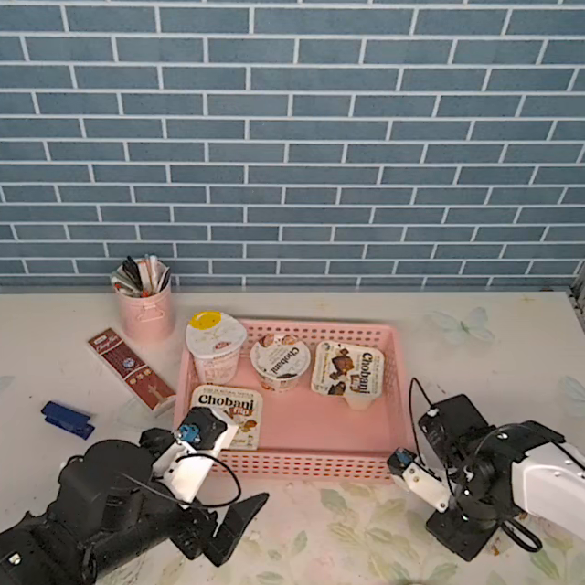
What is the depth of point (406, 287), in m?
1.277
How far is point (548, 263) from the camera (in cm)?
124.1
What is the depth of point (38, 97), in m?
0.976
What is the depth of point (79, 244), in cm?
119.2
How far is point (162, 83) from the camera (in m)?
0.961
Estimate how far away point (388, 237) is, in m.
1.177
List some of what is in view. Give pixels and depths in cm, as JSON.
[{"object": "round Chobani yogurt dark", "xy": [278, 361], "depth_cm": 105.9}, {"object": "square Chobani flip chocolate", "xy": [339, 366], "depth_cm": 106.6}, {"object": "white yellow yogurt cup", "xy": [217, 339], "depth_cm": 102.6}, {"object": "red pencil box", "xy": [138, 375], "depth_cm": 109.3}, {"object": "pink pen cup", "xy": [153, 318], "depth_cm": 109.6}, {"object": "blue small eraser", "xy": [71, 420], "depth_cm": 103.3}]
